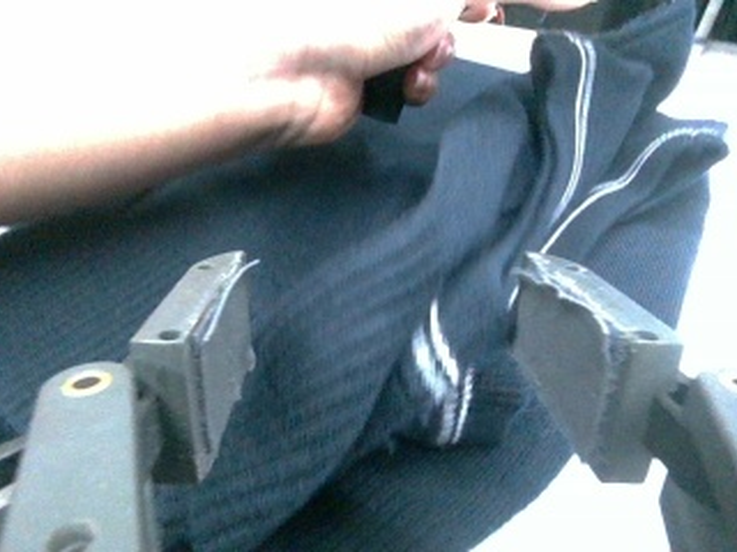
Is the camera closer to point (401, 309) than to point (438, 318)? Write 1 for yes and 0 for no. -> 1
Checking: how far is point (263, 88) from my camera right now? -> About 14.5 centimetres
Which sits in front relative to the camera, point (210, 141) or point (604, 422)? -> Point (604, 422)
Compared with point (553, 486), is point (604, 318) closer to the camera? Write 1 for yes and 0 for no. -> 1
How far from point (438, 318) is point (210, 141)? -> About 8.4 centimetres
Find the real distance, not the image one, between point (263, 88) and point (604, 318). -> About 11.2 centimetres
